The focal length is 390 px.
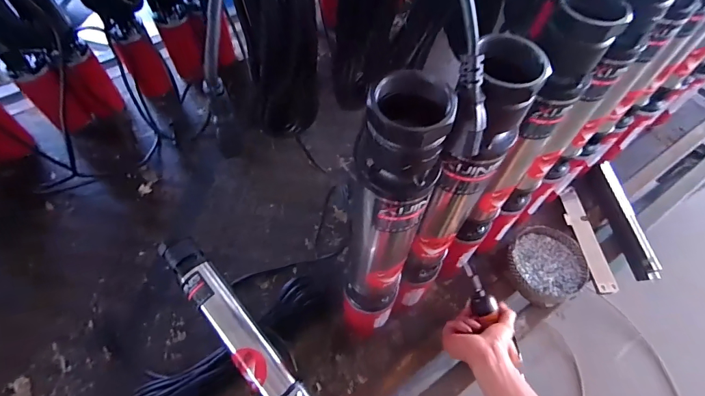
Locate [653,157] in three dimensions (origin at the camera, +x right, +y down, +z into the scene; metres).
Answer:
(0.731, -0.098, 0.946)

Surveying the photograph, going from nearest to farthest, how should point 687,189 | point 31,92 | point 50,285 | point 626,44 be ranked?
point 626,44
point 50,285
point 31,92
point 687,189

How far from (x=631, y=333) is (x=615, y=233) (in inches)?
40.96

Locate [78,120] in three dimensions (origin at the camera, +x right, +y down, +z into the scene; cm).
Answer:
(-61.5, -17.5, 86.5)

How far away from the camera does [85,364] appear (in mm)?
630

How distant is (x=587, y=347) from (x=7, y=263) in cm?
177.0

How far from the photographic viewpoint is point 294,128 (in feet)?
1.47

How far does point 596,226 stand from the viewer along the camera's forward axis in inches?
32.54

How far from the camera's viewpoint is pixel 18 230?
2.422 feet

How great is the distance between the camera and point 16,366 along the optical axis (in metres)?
0.64

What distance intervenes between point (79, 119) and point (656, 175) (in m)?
1.36

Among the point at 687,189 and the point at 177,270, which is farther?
the point at 687,189

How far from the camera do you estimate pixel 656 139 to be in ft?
3.14

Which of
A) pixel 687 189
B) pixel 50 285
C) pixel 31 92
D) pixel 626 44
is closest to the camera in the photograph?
pixel 626 44

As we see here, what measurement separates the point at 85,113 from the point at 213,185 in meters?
0.36

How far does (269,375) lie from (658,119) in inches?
40.19

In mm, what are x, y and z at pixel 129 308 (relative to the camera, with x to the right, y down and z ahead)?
(-397, 197, 685)

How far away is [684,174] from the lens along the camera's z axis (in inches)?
39.87

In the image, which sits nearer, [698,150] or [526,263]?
[526,263]

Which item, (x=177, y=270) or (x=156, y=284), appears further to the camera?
(x=156, y=284)

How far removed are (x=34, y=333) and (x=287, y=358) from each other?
44.6 cm

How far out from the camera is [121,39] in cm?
78.0

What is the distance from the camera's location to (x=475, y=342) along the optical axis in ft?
1.83
